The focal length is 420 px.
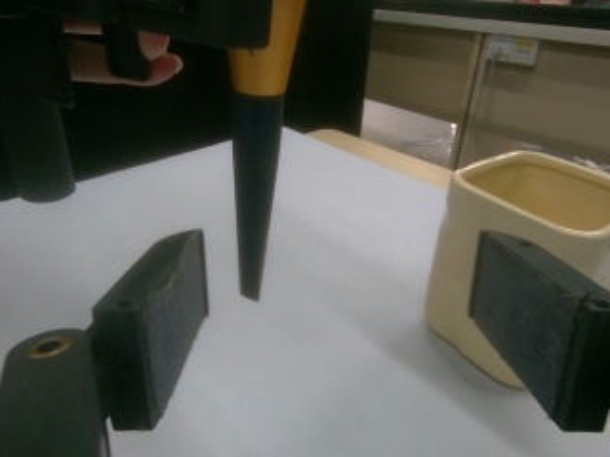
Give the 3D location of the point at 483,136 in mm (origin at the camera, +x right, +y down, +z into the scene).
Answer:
(702, -364, 1636)

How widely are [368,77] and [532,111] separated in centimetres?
72.2

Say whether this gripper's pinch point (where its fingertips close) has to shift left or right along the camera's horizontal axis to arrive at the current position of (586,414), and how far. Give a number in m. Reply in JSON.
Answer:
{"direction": "right", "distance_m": 0.041}

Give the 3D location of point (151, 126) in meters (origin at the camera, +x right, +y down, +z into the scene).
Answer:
(-0.397, -0.264, 1.065)

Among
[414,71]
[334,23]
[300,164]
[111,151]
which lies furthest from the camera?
[414,71]

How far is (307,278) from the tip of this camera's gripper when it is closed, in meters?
0.214

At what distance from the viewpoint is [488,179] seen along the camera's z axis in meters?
0.249

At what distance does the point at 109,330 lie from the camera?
0.064 metres

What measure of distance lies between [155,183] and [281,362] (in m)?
0.288

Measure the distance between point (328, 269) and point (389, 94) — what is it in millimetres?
1680

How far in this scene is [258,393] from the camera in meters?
0.235

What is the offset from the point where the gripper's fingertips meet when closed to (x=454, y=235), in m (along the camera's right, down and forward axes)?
(0.075, -0.003, 0.117)

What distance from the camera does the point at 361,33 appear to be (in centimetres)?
127.2

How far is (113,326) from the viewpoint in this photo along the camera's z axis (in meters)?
0.064

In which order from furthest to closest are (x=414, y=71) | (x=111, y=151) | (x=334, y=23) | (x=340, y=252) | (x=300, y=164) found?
1. (x=414, y=71)
2. (x=334, y=23)
3. (x=111, y=151)
4. (x=300, y=164)
5. (x=340, y=252)

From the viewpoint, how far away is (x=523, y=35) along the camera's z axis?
133.3 cm

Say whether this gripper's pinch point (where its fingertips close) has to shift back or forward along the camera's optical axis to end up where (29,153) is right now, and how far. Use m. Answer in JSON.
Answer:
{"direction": "forward", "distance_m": 0.060}

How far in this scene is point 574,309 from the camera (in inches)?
2.68

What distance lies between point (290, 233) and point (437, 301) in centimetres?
15.9

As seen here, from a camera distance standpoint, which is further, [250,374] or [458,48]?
[458,48]

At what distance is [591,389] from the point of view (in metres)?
0.070

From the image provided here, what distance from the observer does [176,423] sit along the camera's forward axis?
8.61 inches

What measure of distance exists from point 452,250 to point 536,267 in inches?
6.28

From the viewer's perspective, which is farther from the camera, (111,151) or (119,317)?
(111,151)

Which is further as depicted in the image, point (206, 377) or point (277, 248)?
point (277, 248)

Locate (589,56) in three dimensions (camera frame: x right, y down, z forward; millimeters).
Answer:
(878, -532, 1276)

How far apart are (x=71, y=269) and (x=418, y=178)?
1.295 feet
